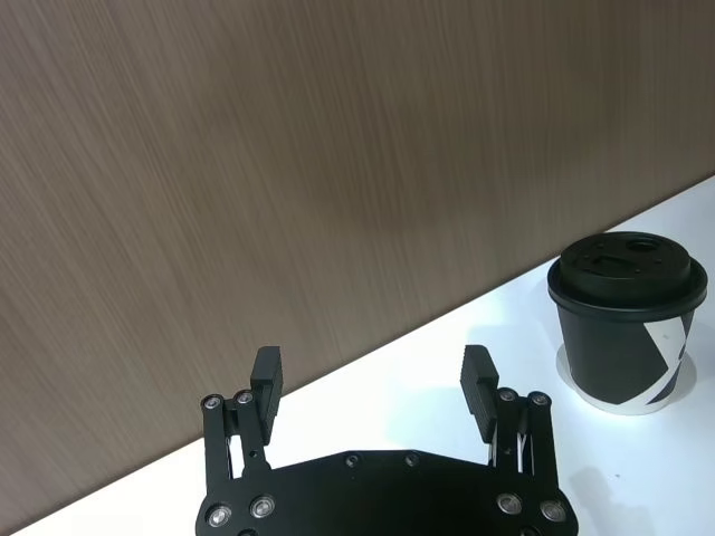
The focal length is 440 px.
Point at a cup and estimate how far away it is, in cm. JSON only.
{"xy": [627, 290], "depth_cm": 25.6}
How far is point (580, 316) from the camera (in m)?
0.272
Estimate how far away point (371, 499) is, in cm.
11.6
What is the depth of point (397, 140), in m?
0.395
